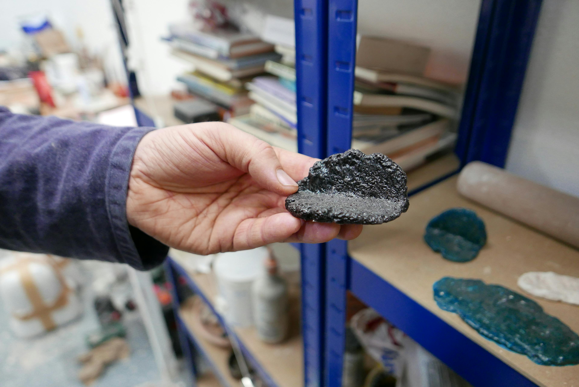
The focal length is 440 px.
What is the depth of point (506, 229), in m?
0.695
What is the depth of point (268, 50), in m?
1.035
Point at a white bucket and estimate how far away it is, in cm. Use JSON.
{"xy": [238, 283], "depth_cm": 103.2}
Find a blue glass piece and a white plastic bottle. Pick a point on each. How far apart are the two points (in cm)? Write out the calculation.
Blue glass piece: at (456, 234), depth: about 66.8 cm
White plastic bottle: at (270, 304), depth: about 97.9 cm
Offset in the image plane: about 35.1 cm
Depth offset = 97.9 - 66.8 = 31.1 cm
Straight-line distance = sqrt(offset in the image plane^2 + depth offset^2) = sqrt(35.1^2 + 31.1^2) = 46.9 cm
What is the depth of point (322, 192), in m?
0.630
